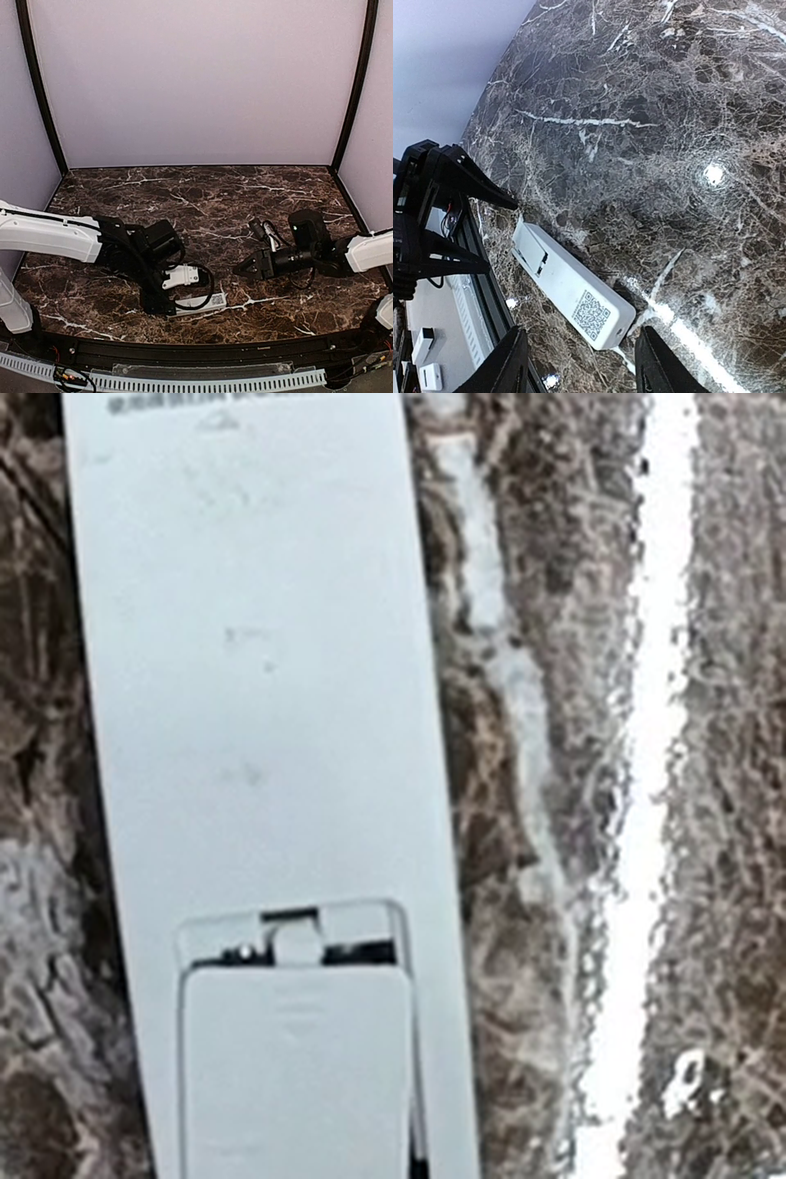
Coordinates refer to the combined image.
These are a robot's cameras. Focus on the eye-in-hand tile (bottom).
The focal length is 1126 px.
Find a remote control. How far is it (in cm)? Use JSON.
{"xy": [257, 768], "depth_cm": 11.3}
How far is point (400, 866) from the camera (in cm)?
11.4
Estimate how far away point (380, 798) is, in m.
0.11
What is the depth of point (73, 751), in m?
0.13
